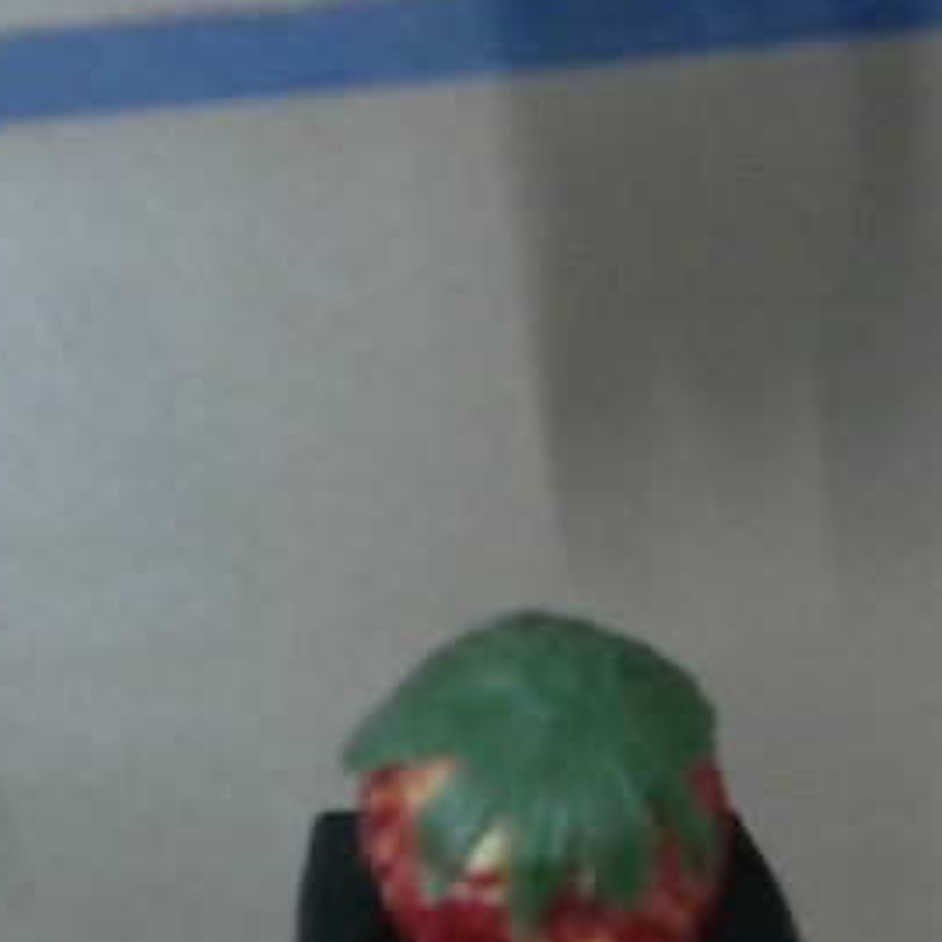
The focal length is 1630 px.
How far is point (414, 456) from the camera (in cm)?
18.9
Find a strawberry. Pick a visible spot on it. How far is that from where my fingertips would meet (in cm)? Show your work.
Where the fingertips would meet: pixel (528, 913), depth ≈ 16.0 cm
Strawberry: pixel (544, 796), depth ≈ 12.1 cm
Forward = object depth - fingertip depth = 12.1 - 16.0 = -3.9 cm
Right of the fingertips ≈ -0.2 cm
Down from the fingertips ≈ -2.3 cm
Straight-line distance = √(forward² + right² + down²) = √((-3.9)² + (-0.2)² + (-2.3)²) = 4.5 cm
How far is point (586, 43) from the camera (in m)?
0.168
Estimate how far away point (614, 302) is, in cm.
18.0
